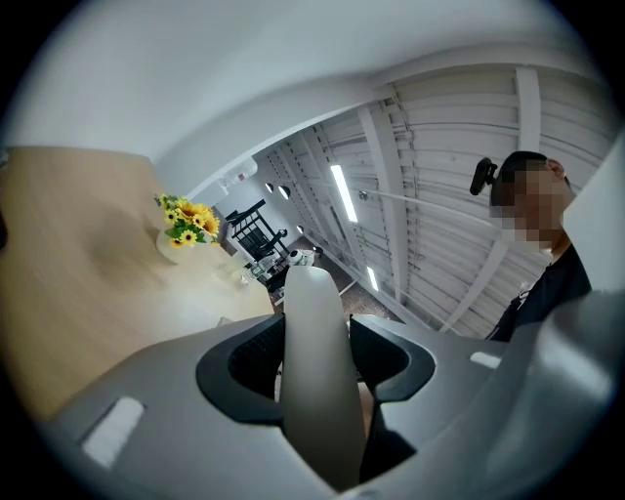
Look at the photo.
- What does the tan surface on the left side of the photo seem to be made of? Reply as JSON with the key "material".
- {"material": "wood"}
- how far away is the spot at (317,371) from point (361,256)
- ~5.007 m
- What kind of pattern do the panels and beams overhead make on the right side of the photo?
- They make a pattern of parallel ridges or lines, crossed by thicker beams.
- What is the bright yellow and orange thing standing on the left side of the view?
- It is a bunch of sunflower-like flowers in a pale vase.
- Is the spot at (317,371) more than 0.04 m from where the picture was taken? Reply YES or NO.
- YES
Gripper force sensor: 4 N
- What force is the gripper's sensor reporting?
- 4 N
